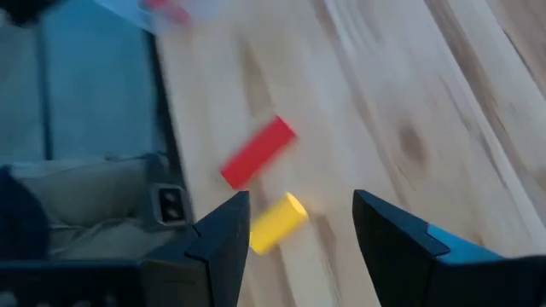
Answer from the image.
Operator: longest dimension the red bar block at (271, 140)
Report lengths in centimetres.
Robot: Along its longest axis, the red bar block at (271, 140) measures 8.9 centimetres.
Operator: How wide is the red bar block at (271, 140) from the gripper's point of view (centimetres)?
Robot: For the red bar block at (271, 140), the width is 3.1 centimetres.
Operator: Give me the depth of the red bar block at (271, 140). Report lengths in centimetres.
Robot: The red bar block at (271, 140) sits 29.2 centimetres from the camera.
